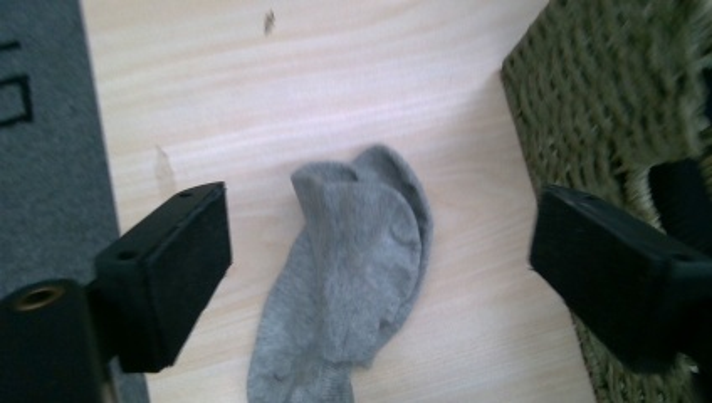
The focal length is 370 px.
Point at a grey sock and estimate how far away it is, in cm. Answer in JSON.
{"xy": [353, 269], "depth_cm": 21.0}
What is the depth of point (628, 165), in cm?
15.0
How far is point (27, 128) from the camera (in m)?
0.865
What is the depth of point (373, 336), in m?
0.206
